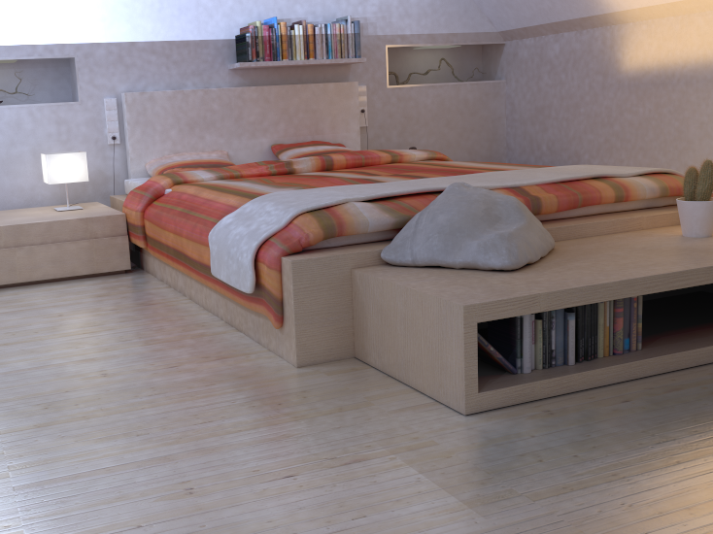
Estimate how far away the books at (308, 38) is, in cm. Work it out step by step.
Edge pixels: (304, 20), (304, 59)
Physical size: about 26.0 cm
Apparent size = 59 - 20 = 39 px
Focal length: about 860 px
Depth = focal length * physical size / apparent size = 860 * 26.0 / 39 = 573.3 cm
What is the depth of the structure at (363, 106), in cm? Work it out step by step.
Edge pixels: (362, 84), (363, 127)
Physical size: about 30.0 cm
Apparent size = sqrt((363 - 362)^2 + (127 - 84)^2) = 43 px
Depth = focal length * physical size / apparent size = 860 * 30.0 / 43 = 600.0 cm
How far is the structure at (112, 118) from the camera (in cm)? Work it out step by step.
Edge pixels: (109, 97), (114, 144)
Physical size: about 30.0 cm
Apparent size = sqrt((114 - 109)^2 + (144 - 97)^2) = 47 px
Depth = focal length * physical size / apparent size = 860 * 30.0 / 47 = 548.9 cm
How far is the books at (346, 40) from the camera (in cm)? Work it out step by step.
Edge pixels: (345, 16), (345, 58)
Physical size: about 28.9 cm
Apparent size = 58 - 16 = 42 px
Depth = focal length * physical size / apparent size = 860 * 28.9 / 42 = 591.8 cm
